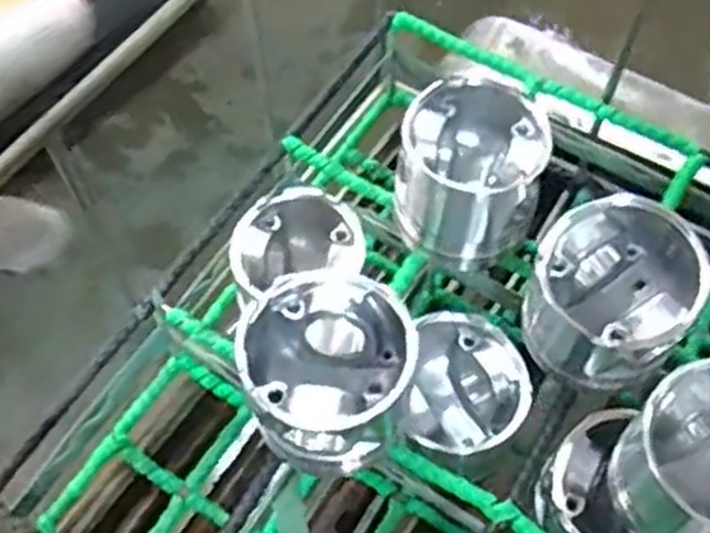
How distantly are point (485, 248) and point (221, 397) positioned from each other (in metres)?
0.23

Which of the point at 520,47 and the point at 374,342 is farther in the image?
the point at 520,47

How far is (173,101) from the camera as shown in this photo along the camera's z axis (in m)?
1.68

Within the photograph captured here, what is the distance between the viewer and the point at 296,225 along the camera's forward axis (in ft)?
2.14

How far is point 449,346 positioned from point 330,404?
0.517 ft

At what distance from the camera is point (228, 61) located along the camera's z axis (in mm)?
1692

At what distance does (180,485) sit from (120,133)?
3.651ft

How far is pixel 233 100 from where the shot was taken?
1700 mm

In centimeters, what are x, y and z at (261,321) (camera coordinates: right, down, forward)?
(-5.4, 3.2, 50.0)

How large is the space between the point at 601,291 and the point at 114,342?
12.22 inches

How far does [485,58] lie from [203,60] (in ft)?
3.67

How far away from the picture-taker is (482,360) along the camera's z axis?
22.40 inches

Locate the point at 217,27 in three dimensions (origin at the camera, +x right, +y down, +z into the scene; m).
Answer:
(-0.267, -0.463, 1.673)

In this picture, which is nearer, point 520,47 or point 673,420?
point 673,420

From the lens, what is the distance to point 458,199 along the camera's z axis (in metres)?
0.54

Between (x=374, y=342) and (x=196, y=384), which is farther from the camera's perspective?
(x=196, y=384)

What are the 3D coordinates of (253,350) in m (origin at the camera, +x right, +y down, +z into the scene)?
(-0.059, 0.048, 0.502)

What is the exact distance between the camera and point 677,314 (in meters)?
0.47

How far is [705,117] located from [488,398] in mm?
332

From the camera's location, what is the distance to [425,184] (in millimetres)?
551

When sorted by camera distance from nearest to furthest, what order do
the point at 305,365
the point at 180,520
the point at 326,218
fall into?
the point at 305,365, the point at 180,520, the point at 326,218

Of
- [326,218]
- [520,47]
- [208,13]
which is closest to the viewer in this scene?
[326,218]

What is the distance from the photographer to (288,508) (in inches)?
23.02
